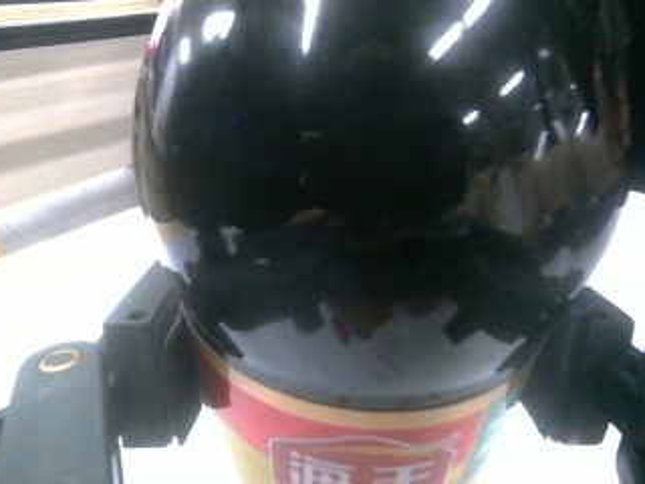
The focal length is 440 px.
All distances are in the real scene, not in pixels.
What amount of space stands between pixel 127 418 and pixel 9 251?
5.507 feet

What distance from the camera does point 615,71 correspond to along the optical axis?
5.2cm

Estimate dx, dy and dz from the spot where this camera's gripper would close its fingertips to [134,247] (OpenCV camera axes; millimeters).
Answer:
(-153, -4, 224)

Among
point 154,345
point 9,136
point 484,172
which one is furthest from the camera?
point 9,136

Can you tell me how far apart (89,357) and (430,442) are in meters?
0.055

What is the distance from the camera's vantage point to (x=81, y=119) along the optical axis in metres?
1.303

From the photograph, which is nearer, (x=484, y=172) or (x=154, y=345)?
(x=484, y=172)

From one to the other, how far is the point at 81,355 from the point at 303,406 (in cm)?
3.6

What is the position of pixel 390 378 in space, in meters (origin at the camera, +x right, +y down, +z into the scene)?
(0.009, 0.018, 0.059)

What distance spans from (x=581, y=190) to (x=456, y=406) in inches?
1.36

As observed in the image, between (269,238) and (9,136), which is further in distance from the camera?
(9,136)

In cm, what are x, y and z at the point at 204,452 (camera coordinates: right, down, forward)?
(-5.1, 9.0, 18.4)

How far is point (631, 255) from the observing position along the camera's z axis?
320mm

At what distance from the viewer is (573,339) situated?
76 mm

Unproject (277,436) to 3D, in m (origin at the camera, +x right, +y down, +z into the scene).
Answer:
(-0.008, 0.032, 0.072)

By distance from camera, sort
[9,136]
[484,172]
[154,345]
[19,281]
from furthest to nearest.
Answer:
[9,136]
[19,281]
[154,345]
[484,172]

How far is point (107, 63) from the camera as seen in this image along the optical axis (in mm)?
1305

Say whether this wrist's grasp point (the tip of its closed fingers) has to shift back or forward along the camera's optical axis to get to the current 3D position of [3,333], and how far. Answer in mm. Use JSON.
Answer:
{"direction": "forward", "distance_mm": 126}

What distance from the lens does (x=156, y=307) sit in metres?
0.077

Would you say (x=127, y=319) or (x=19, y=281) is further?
(x=19, y=281)

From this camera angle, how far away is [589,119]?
1.95 inches

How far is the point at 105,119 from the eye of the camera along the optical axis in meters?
1.366

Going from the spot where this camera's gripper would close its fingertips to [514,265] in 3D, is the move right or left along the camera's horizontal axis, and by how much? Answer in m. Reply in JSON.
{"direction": "right", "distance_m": 0.018}

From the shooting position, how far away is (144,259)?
30.6 centimetres

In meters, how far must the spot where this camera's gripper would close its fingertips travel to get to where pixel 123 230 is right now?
0.304

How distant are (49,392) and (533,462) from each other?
0.193 m

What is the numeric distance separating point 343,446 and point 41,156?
1472 mm
